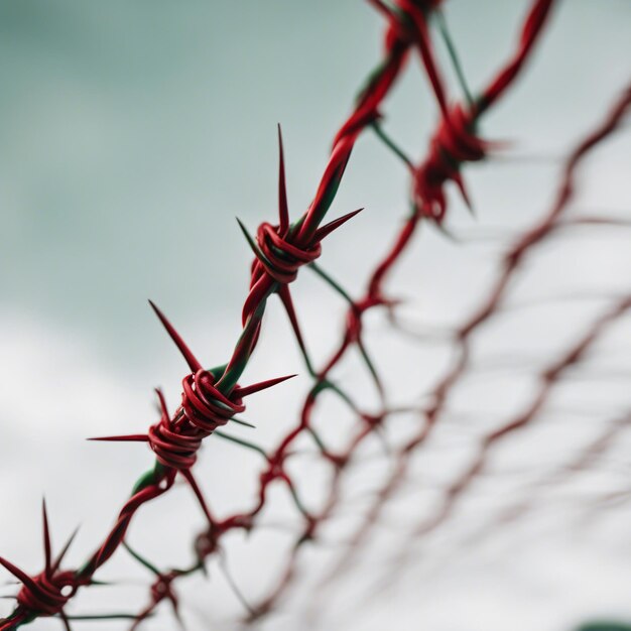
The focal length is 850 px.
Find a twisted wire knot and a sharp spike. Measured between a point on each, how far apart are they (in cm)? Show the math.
Twisted wire knot: at (447, 161), depth ~ 16.6 cm
Sharp spike: at (282, 190), depth ~ 14.4 cm
Difference in the image plane ~ 3.3 cm
Depth difference = 16.6 - 14.4 = 2.2 cm
Distance = sqrt(difference in the image plane**2 + depth difference**2) = sqrt(3.3**2 + 2.2**2) = 4.0 cm
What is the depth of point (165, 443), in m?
0.160
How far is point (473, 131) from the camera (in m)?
0.159
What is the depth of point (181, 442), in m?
0.159
